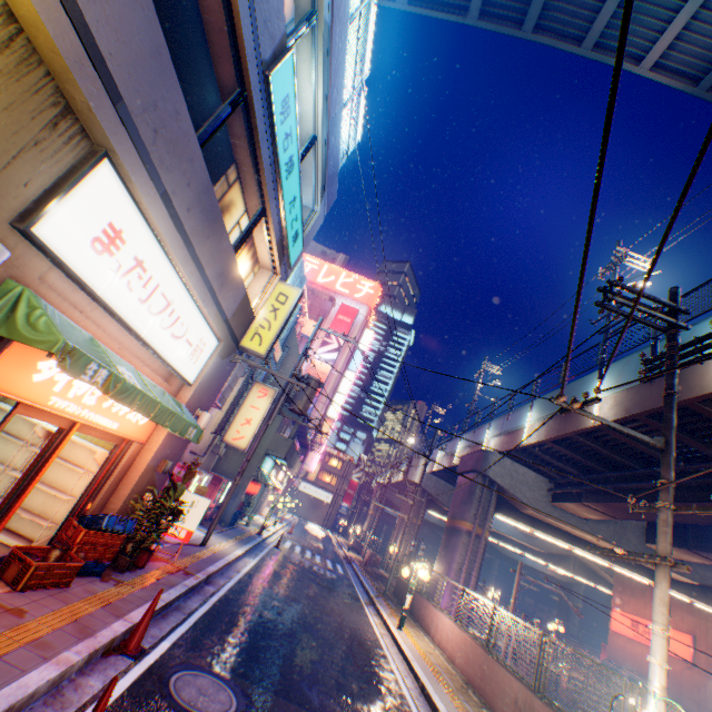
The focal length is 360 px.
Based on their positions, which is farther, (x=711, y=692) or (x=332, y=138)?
(x=711, y=692)

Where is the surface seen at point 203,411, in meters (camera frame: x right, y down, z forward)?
(-4.20, 1.51, 9.77)

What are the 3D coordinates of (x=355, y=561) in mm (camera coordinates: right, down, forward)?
(-46, 16828, 29188)

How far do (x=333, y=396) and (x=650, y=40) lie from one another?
38.7 metres

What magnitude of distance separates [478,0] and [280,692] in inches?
979

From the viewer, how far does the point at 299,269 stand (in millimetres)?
17391

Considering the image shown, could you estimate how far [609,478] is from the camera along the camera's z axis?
16266 millimetres

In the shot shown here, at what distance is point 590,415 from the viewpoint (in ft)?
22.0

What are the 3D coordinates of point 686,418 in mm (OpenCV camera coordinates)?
(10590, 2011, 11391)

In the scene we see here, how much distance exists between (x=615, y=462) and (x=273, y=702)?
1657 cm

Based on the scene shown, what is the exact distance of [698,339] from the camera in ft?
23.3

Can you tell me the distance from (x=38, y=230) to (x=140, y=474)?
5.87m

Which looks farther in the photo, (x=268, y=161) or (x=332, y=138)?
(x=332, y=138)

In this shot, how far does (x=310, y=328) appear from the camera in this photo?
147ft

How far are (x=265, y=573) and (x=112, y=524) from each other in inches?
341

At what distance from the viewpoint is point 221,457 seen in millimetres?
20406

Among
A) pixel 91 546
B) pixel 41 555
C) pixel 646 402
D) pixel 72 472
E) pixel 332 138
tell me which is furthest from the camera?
pixel 646 402

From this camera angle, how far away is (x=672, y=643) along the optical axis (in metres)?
23.2

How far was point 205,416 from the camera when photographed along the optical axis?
9.30 metres

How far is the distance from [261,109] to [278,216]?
2.81 metres

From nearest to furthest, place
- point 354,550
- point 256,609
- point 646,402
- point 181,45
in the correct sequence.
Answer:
point 181,45 < point 256,609 < point 646,402 < point 354,550

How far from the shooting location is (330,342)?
152 feet

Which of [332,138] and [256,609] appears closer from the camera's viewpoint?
[256,609]
